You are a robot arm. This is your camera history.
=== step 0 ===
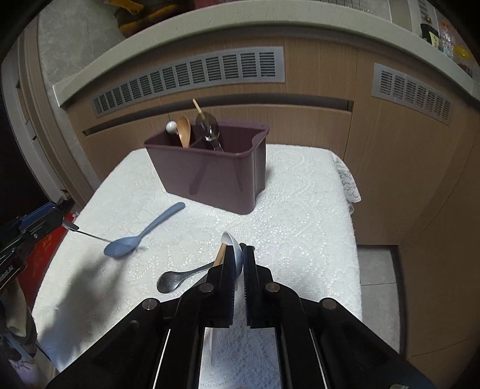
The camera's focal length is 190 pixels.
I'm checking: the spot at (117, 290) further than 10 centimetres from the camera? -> Yep.
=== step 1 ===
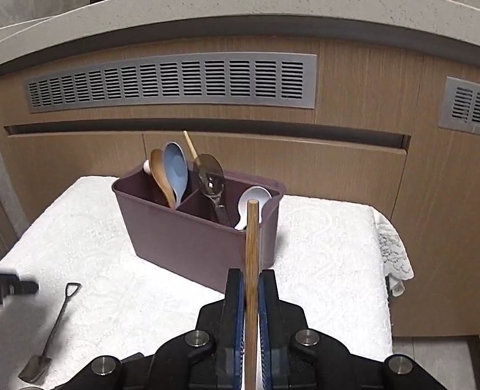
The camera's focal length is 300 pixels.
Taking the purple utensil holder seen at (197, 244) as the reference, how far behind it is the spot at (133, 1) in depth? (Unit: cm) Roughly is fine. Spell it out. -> Five centimetres.
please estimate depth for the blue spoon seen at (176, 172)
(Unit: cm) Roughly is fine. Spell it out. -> Thirty-seven centimetres.
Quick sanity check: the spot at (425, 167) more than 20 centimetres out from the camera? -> Yep.
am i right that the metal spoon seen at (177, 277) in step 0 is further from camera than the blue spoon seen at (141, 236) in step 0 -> Nope.
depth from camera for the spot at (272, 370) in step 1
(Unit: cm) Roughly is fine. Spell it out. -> Seven centimetres.
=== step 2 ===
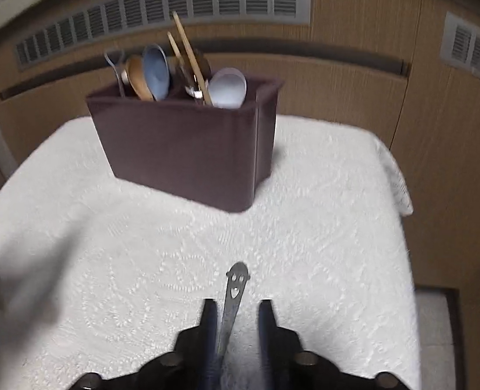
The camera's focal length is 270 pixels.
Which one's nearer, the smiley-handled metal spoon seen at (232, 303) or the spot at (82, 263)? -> The smiley-handled metal spoon seen at (232, 303).
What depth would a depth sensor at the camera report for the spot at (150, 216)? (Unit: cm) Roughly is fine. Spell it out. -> Twenty-five centimetres.
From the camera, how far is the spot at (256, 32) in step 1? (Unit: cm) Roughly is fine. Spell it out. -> Thirty-eight centimetres.
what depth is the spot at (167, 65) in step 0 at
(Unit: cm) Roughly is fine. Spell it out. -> Thirty-one centimetres.
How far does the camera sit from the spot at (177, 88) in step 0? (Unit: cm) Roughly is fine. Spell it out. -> Thirty-five centimetres.
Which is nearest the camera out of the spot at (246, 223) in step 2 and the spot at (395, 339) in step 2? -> The spot at (395, 339) in step 2.
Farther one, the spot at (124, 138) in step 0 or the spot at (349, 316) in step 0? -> The spot at (124, 138) in step 0.
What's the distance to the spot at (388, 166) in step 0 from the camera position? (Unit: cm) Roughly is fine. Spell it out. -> Thirty-six centimetres.
